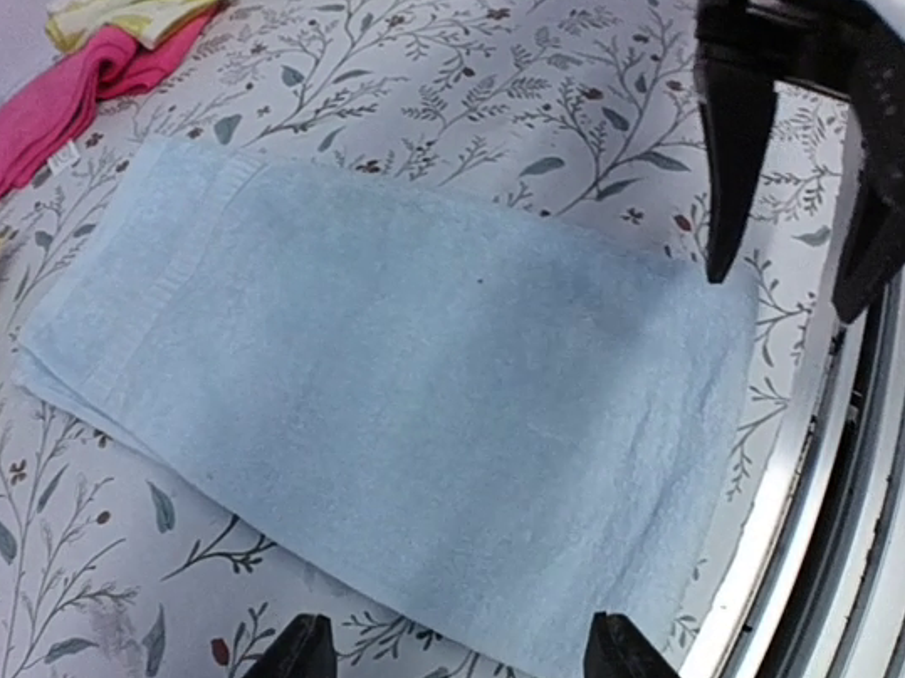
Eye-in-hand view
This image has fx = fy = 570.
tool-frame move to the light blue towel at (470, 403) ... 0.3 cm to the right; 2.7 cm down; 13.1 cm forward
